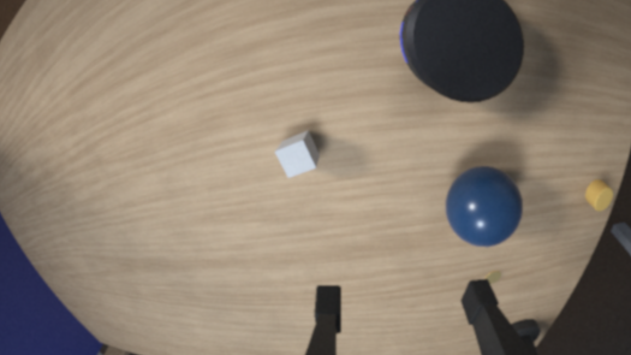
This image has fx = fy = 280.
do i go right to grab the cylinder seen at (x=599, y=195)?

yep

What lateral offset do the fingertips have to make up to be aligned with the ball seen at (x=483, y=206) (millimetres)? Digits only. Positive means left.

-70

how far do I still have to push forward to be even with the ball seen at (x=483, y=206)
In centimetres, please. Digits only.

6.9

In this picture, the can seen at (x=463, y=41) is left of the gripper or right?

right

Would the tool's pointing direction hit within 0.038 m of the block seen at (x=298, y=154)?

nope

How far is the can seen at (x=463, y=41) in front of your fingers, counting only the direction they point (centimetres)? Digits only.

9.4

